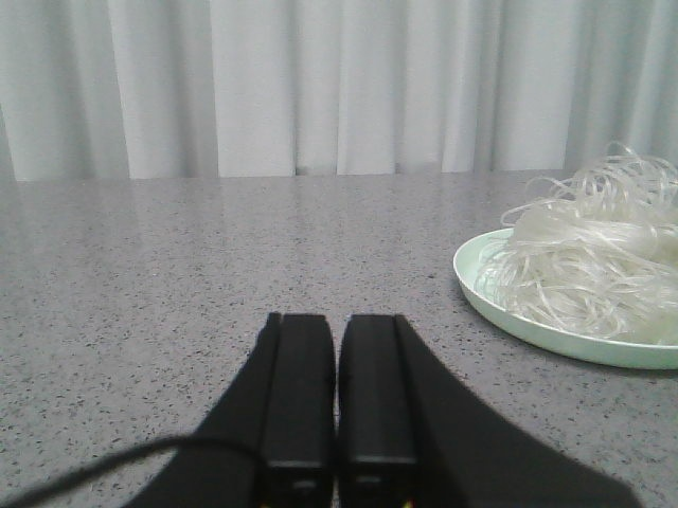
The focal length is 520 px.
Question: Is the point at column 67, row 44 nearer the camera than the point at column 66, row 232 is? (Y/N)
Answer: N

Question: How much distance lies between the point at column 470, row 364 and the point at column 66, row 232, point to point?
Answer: 40.5 centimetres

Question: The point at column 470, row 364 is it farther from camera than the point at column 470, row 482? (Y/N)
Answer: Y

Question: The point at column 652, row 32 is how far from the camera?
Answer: 67.5 centimetres

